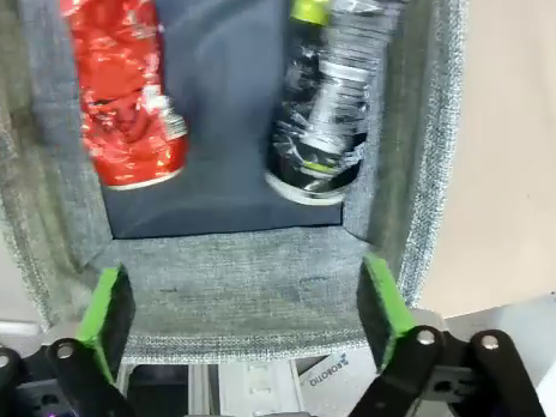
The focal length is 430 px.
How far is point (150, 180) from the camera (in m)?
0.22
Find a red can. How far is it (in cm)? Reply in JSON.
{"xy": [132, 130], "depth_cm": 20.4}
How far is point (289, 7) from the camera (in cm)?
23.2
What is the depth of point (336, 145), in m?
0.23
